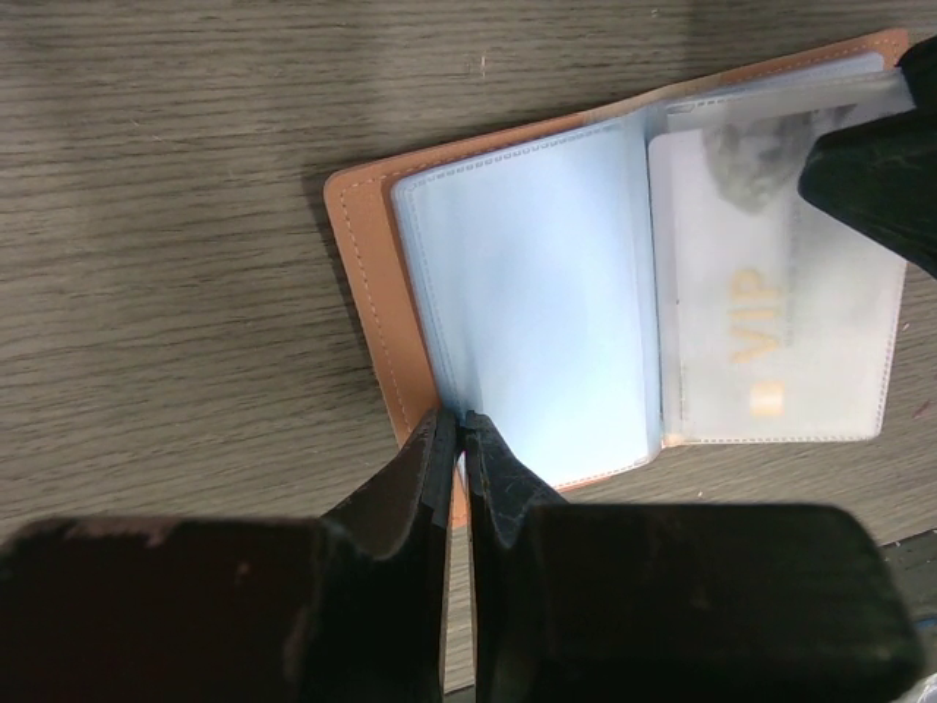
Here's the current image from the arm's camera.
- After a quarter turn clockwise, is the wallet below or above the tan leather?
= below
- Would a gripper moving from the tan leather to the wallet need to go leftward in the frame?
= no
